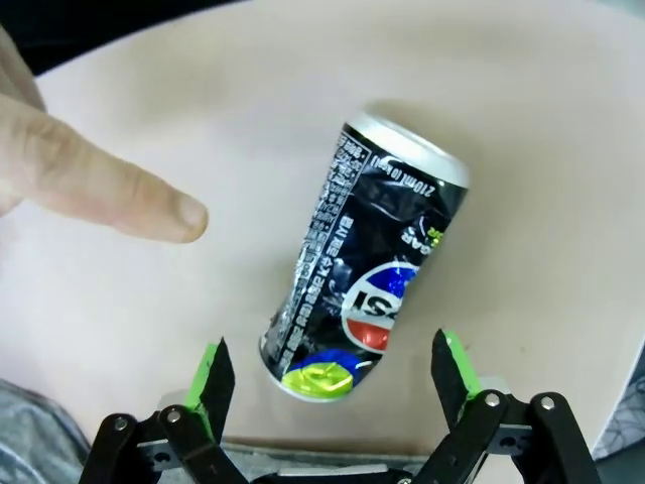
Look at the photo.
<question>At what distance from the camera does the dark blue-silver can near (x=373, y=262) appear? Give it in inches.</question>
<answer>5.0 inches</answer>
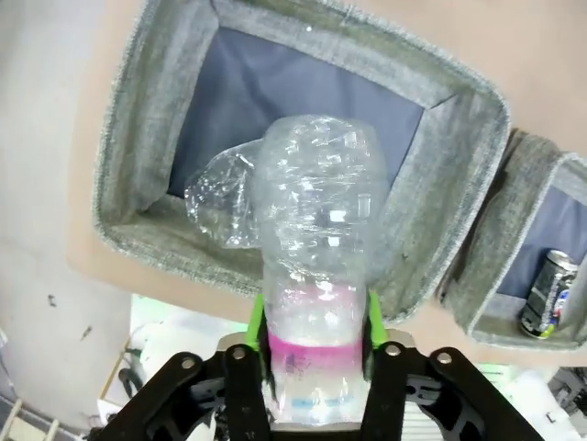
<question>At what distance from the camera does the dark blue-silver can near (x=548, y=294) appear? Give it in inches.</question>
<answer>13.1 inches</answer>
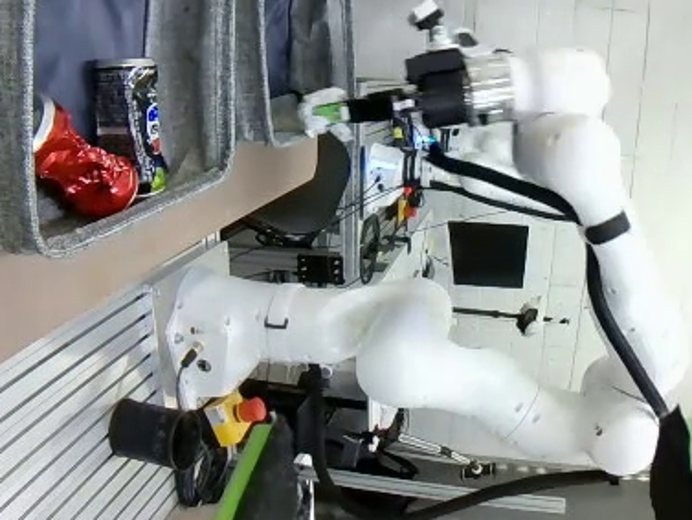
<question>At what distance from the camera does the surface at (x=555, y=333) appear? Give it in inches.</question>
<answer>148.0 inches</answer>
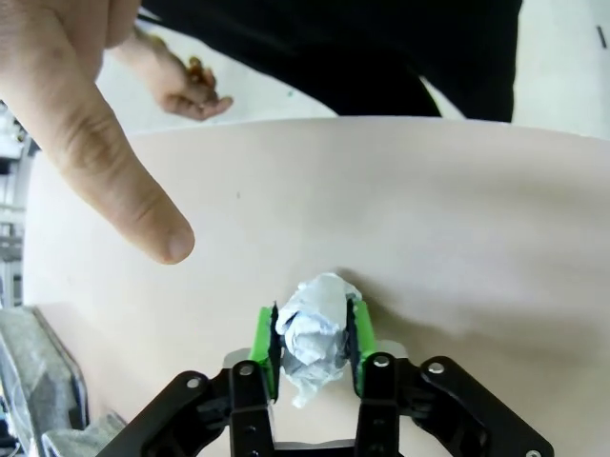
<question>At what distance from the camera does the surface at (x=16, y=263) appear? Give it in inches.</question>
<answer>59.4 inches</answer>
